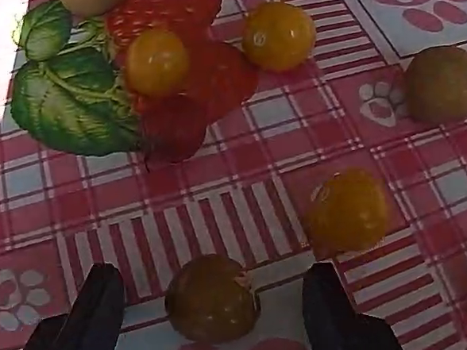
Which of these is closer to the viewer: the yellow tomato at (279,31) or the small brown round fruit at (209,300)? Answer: Looks like the small brown round fruit.
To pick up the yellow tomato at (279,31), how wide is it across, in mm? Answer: Just about 23 millimetres.
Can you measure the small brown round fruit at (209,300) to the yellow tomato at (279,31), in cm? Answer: 8.6 centimetres or so.
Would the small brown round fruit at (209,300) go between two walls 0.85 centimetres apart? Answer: No.
